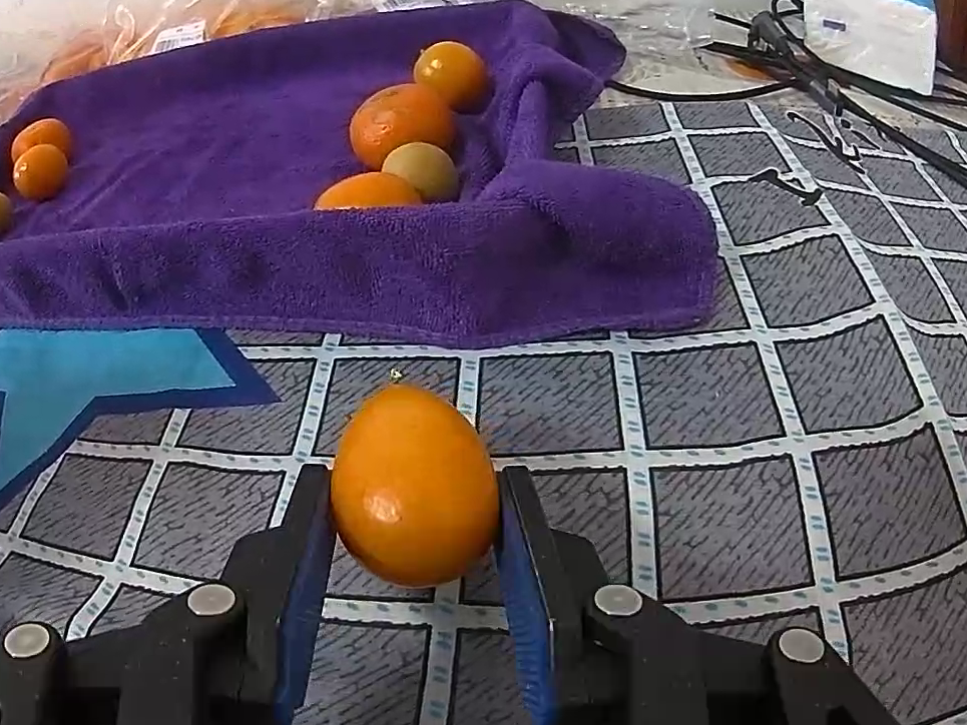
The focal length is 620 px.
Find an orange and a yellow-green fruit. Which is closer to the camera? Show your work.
Orange: at (415, 502), depth ≈ 10.1 cm
Yellow-green fruit: at (427, 167), depth ≈ 20.4 cm
Compare the depths: 10.1 < 20.4
Closer to the camera: orange
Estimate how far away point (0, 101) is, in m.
0.371
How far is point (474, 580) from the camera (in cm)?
12.6
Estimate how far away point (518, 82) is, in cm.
21.9
